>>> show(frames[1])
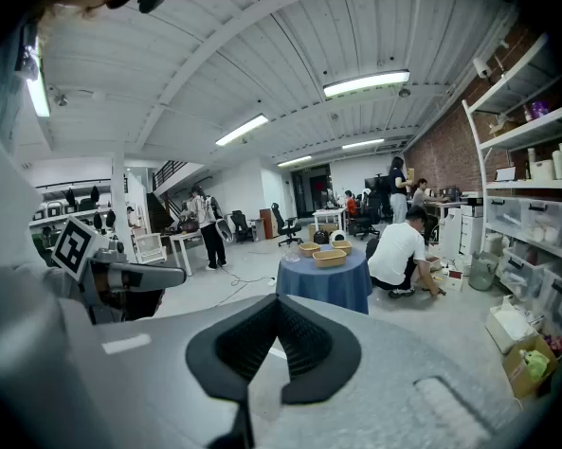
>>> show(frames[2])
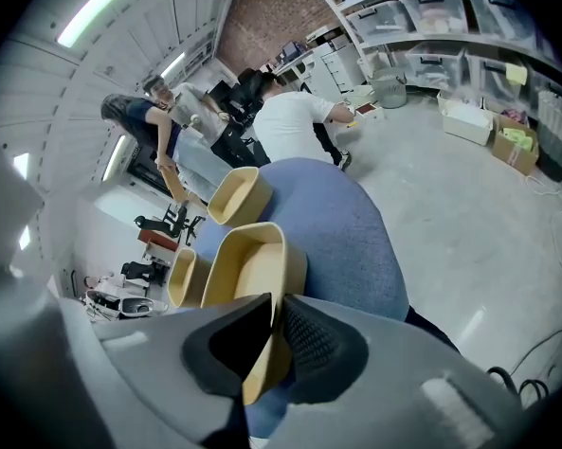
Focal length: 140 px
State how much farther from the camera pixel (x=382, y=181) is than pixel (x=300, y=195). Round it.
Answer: Approximately 2 ft.
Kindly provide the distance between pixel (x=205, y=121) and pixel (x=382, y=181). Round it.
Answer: roughly 5 ft
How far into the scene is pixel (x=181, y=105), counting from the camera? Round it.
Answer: I'd estimate 3 ft.
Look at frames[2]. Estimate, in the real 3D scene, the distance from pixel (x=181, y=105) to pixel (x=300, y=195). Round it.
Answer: That's roughly 5 ft.
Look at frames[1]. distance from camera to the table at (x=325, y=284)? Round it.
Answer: Around 2 ft.
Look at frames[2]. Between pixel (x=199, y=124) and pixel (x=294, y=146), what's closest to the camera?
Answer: Pixel (x=294, y=146) is closest.
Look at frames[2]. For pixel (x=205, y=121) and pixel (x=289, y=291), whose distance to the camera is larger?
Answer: Pixel (x=205, y=121) is the more distant one.
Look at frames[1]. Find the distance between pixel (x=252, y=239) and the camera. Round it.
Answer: The depth is 15 ft.
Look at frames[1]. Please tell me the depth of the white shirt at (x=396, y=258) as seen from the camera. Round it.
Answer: About 3 ft from the camera.
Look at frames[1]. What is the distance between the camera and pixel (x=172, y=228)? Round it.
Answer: Approximately 10 ft.
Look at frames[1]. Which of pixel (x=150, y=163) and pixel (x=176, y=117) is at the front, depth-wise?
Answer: It looks like pixel (x=176, y=117) is nearer.
